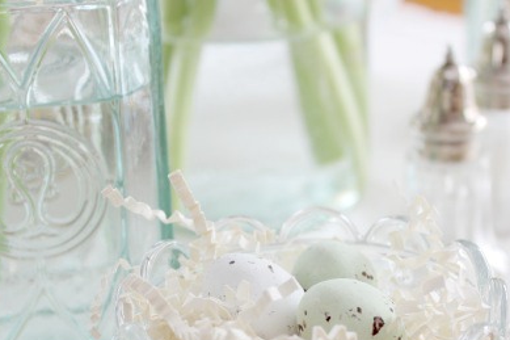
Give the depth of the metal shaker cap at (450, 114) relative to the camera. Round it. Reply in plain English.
Around 29 inches.
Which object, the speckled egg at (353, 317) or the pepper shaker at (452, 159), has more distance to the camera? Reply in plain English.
My answer is the pepper shaker.
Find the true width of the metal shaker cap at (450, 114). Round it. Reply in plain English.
1 inch wide.
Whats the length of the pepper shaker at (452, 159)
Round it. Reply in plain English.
Roughly 3 inches at its longest.
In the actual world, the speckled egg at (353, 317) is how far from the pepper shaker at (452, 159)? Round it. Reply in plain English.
Approximately 8 inches.
